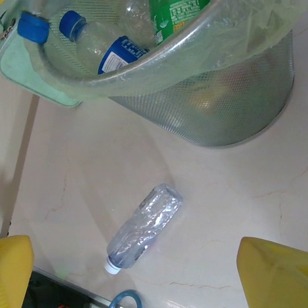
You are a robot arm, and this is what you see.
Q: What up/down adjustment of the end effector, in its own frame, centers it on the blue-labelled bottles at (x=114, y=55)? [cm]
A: Go 4.5 cm up.
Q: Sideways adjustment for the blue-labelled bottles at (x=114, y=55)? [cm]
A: Roughly 2.3 cm to the left.
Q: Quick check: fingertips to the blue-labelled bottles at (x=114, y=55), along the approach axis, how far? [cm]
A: 23.4 cm ahead.
